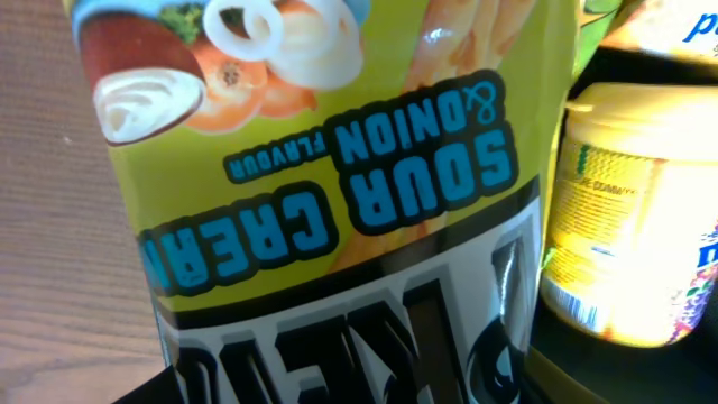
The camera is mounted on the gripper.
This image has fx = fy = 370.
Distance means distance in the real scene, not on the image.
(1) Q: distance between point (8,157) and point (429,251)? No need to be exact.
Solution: 19 centimeters
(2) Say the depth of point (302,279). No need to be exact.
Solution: 6 centimeters
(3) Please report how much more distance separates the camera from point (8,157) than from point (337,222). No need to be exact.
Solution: 10 centimeters
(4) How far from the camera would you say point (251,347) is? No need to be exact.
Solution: 6 centimeters
